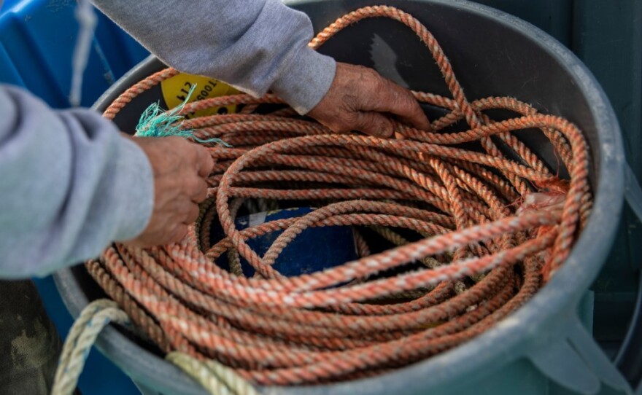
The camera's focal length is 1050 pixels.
Input: Give me the depth of the yellow tag. Roughly is fine.
Output: about 1308 mm
Input: I'd like to know which is nearer the camera: the point at (219, 15) or the sweatshirt cuff at pixel (133, 189).
Output: the sweatshirt cuff at pixel (133, 189)
Input: At what distance from the camera does the point at (298, 31) appear? Roughly is fine.
Output: about 1162 mm
Input: Find the distance between the sweatshirt cuff at pixel (133, 189) and the point at (531, 117). Roughly is fine.
Output: about 460 mm
Input: Depth to the frayed rope end, please. Roughly is fine.
Output: about 1170 mm
